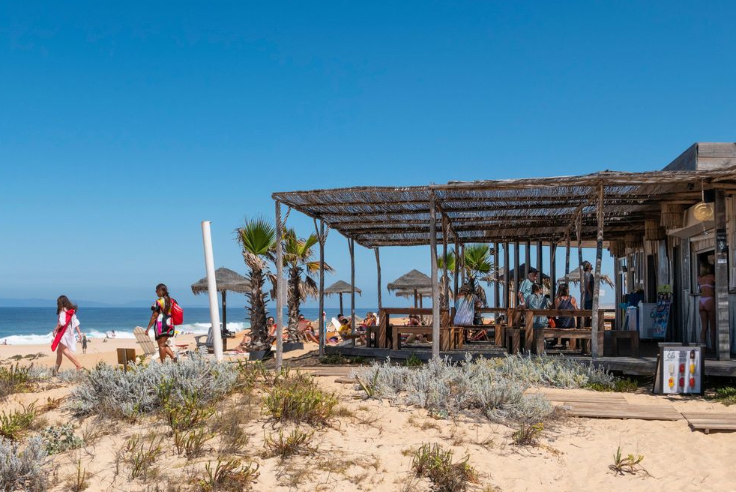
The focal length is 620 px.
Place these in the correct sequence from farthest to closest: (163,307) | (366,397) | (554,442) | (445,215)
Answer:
(445,215) → (163,307) → (366,397) → (554,442)

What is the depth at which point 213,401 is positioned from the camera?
709 centimetres

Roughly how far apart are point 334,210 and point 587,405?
5.32 m

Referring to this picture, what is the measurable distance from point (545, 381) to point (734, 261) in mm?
3576

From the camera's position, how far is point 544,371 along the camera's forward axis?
868cm

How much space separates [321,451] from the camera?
18.7 ft

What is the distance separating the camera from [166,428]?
20.5ft

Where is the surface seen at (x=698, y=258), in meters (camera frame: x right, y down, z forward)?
(5.88, 0.22, 11.08)

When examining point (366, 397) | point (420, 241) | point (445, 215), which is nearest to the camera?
point (366, 397)

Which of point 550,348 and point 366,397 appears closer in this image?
point 366,397

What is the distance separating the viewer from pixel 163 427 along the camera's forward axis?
20.6 ft

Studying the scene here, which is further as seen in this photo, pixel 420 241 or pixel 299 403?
pixel 420 241

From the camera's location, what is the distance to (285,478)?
5244 mm

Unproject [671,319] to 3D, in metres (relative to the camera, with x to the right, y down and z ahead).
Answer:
(6.03, 1.47, 12.39)

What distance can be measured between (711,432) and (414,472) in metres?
3.16

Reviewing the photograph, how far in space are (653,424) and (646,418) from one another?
0.14 metres

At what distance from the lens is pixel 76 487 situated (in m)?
5.15

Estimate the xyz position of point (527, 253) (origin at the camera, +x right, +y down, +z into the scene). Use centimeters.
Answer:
(432, 21, 1688)

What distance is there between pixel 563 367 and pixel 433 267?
7.66ft

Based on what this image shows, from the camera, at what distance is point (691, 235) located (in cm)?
1114

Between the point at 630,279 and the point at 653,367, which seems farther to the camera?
the point at 630,279

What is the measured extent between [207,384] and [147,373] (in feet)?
2.34

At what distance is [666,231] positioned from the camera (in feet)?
39.4
